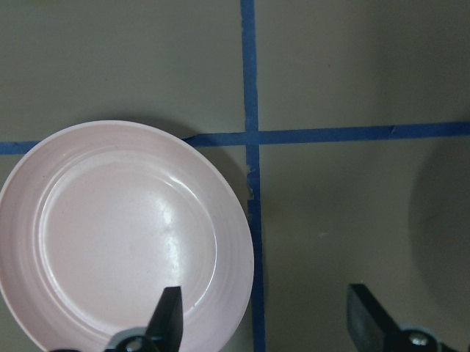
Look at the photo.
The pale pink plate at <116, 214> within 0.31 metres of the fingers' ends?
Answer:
yes
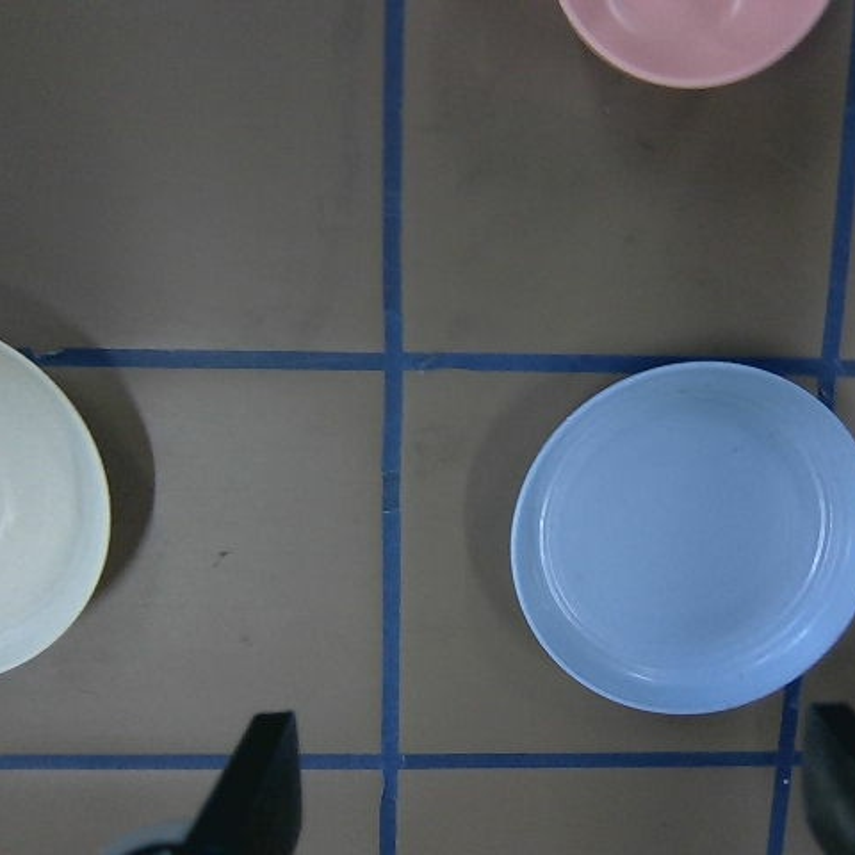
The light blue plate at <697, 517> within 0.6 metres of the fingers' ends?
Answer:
yes
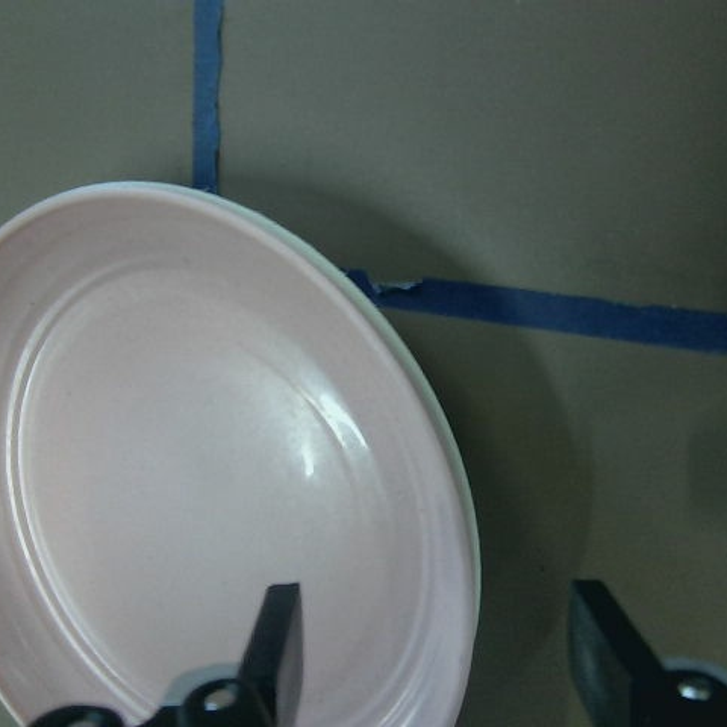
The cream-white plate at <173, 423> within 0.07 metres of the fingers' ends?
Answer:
no
